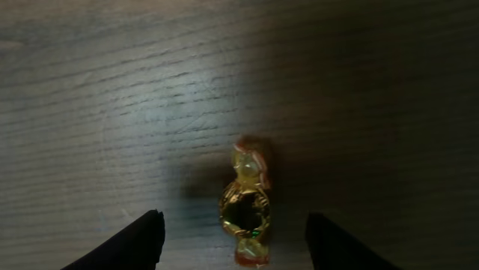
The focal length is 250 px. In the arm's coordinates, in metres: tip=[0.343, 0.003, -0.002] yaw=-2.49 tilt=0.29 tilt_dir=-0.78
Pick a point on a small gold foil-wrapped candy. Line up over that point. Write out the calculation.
Small gold foil-wrapped candy: pixel (245, 217)
Where the gripper would land: (238, 212)
Gap right in the picture ≈ 0.002 m
Gap up in the picture ≈ -0.001 m
Picture right, in the arm's axes = (cos(yaw), sin(yaw)) = (cos(-2.49), sin(-2.49)) = (-0.795, -0.606)
Picture up, in the arm's axes = (-sin(yaw), cos(yaw)) = (0.606, -0.795)
Move = gap right × picture right + gap up × picture up = 0.002 × (-0.795, -0.606) + (-0.001) × (0.606, -0.795) = (-0.002, 0.000) m
Target = tip + move = (0.343, 0.003) + (-0.002, 0.000) = (0.341, 0.003) m
Distance to move = √((-0.002)² + 0.000²) = 0.002 m
Lined up already (within 0.02 m)? 0.002 < 0.02, so yes
